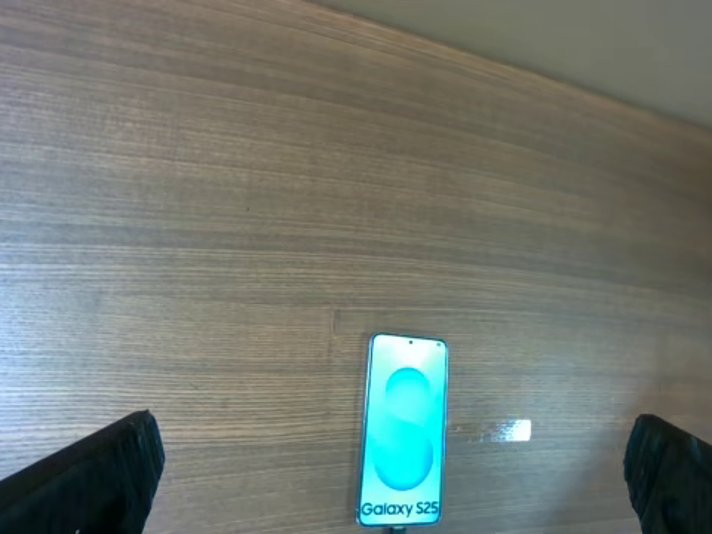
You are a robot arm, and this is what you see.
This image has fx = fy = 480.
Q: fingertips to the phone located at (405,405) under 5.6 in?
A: no
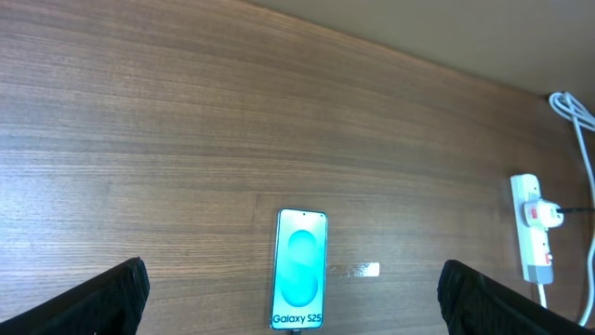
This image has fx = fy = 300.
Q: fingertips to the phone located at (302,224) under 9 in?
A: no
